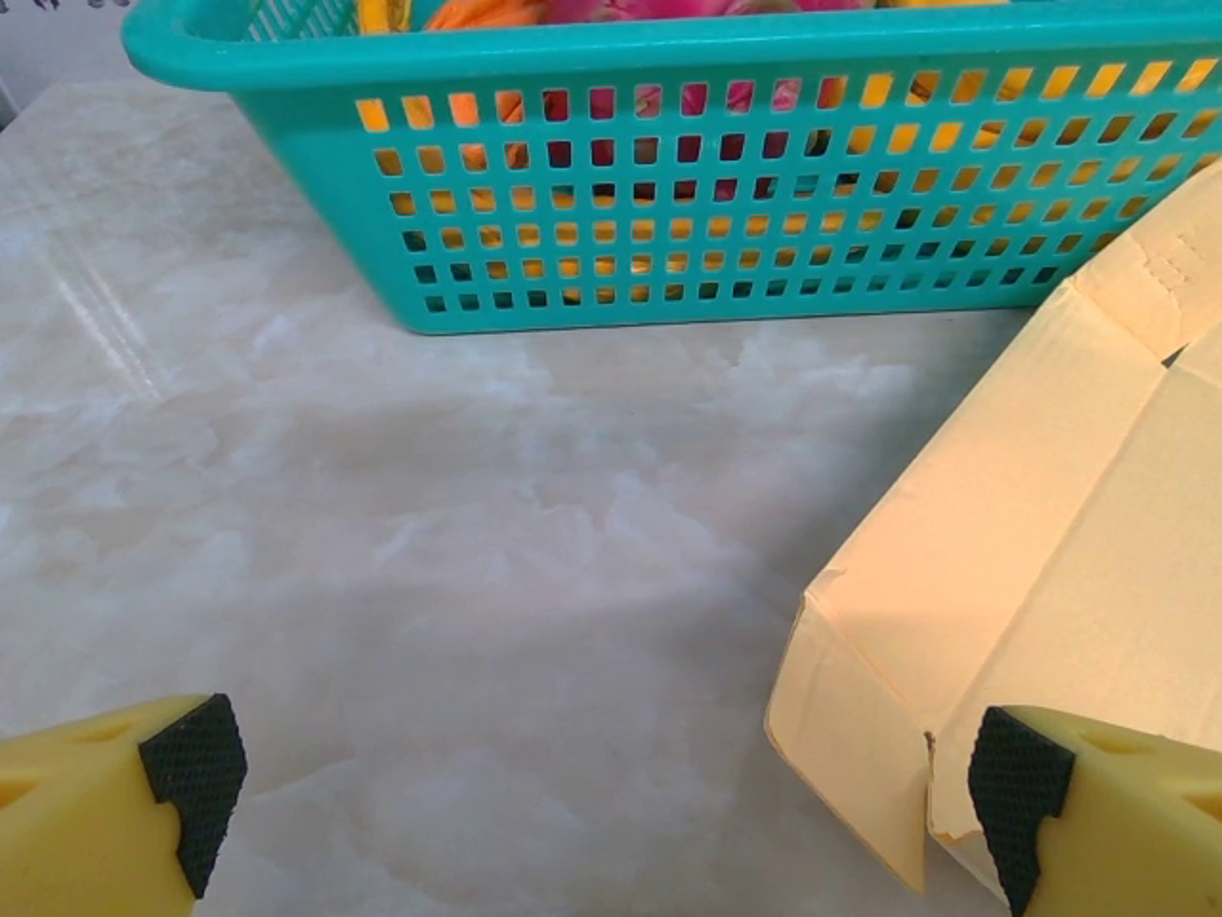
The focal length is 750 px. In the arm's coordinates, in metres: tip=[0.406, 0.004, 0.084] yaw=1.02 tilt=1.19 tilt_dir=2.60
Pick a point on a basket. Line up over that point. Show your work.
Basket: pixel (944, 157)
Spot straight below the gripper: (604, 882)
Offset right in the image ≈ 0.085 m
Offset up in the image ≈ 0.147 m
Image right, in the arm's axes = (cos(yaw), sin(yaw)) = (cos(1.02), sin(1.02)) = (0.523, 0.852)
Image up, in the arm's axes = (-sin(yaw), cos(yaw)) = (-0.852, 0.523)
Move = offset right * image right + offset up * image up = 0.085 * (0.523, 0.852) + 0.147 * (-0.852, 0.523) = (-0.081, 0.149) m
Target = tip + move = (0.406, 0.004) + (-0.081, 0.149) = (0.325, 0.153) m
Length of the move = sqrt((-0.081)^2 + 0.149^2) = 0.170 m
Lined up before the move (within 0.02 m)? 0.170 >= 0.02, so no
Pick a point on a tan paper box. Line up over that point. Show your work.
Tan paper box: pixel (1037, 564)
Spot straight below the gripper: (604, 882)
Offset right in the image ≈ 0.103 m
Offset up in the image ≈ 0.064 m
Image right, in the arm's axes = (cos(yaw), sin(yaw)) = (cos(1.02), sin(1.02)) = (0.523, 0.852)
Image up, in the arm's axes = (-sin(yaw), cos(yaw)) = (-0.852, 0.523)
Move = offset right * image right + offset up * image up = 0.103 * (0.523, 0.852) + 0.064 * (-0.852, 0.523) = (-0.001, 0.121) m
Target = tip + move = (0.406, 0.004) + (-0.001, 0.121) = (0.405, 0.125) m
Length of the move = sqrt((-0.001)^2 + 0.121^2) = 0.121 m
Lined up before the move (within 0.02 m)? 0.121 >= 0.02, so no
